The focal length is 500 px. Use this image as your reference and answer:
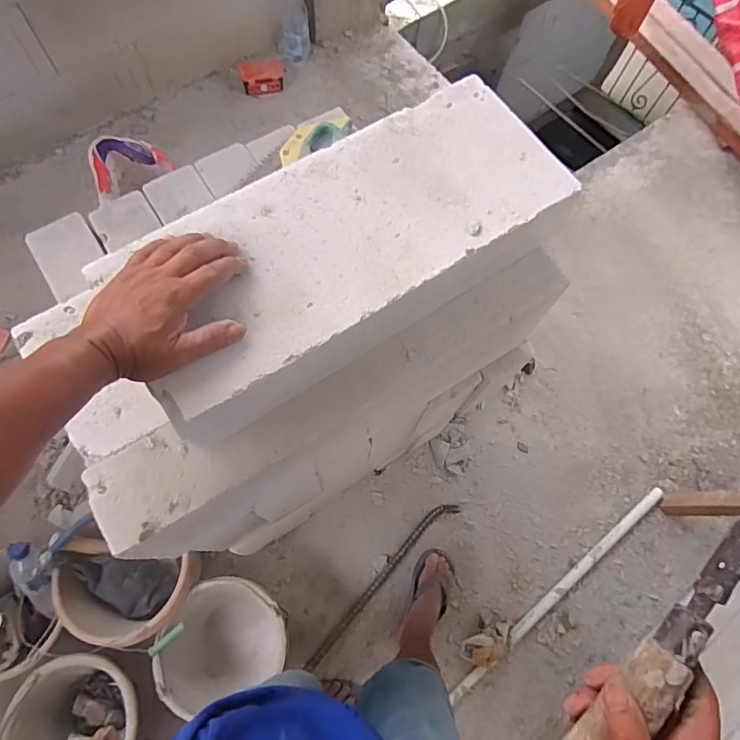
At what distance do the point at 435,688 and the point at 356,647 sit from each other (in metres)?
0.476

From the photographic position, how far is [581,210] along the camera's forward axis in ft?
5.481

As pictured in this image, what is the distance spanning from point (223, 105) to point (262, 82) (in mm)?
153

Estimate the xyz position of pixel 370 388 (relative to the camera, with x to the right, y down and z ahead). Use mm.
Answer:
(0, 21, 570)

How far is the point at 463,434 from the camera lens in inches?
53.72

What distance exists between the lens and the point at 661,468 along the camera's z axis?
4.543ft

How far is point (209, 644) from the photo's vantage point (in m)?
1.125

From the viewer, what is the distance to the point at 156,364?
0.437 m

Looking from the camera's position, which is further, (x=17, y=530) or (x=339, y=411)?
(x=17, y=530)

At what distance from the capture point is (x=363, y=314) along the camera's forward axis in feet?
1.599

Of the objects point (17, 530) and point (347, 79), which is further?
point (347, 79)

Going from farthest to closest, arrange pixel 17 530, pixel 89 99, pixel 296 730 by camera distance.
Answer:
pixel 89 99, pixel 17 530, pixel 296 730

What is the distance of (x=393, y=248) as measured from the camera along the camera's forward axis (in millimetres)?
513

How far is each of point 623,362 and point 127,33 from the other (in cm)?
173.2

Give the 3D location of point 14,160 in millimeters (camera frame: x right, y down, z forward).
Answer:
(-1106, -654, 1550)

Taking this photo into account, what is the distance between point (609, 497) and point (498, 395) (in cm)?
38.6

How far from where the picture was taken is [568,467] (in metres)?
1.366

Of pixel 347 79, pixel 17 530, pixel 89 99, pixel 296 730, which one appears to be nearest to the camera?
pixel 296 730

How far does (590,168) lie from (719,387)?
2.635ft

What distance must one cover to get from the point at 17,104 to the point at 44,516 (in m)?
1.166

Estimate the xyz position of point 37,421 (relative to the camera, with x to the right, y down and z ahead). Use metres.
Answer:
(-0.242, 0.038, 0.363)

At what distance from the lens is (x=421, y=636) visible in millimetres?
1127

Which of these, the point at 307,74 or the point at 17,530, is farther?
the point at 307,74
